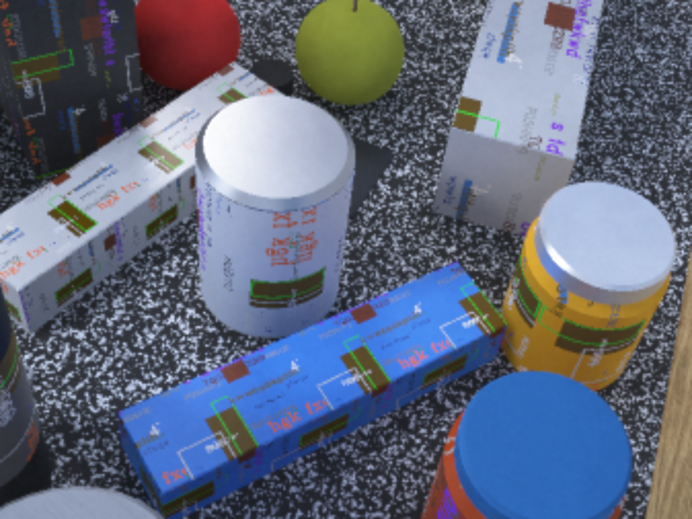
From the camera's point of view, is the jar at (588, 284) or the spot at (152, 230) farther away? -> spot at (152, 230)
How far from the camera would you say the box at (524, 87) is, in centimetres? A rough figure will do. Leave out the unit. -> 59
I need to know which is nearer the camera, the spot at (19, 374) or the spot at (444, 337). -> spot at (19, 374)
Estimate the distance that separates the box at (524, 87) and the jar at (588, 284). Use centimetres. A rough figure will do. Leave out the unit. -> 16
Distance from the spot at (19, 374) to the spot at (444, 337), in centimetres? A rough figure will do. Leave out the unit. -> 20
I need the actual distance from the spot at (619, 99) to the spot at (547, 126), not the on-screen one. Use centimetres. A rough figure will do. Leave out the unit. -> 15
What's the depth to the spot at (317, 388), in centimetres? A rough figure will do. Leave out the unit. -> 50
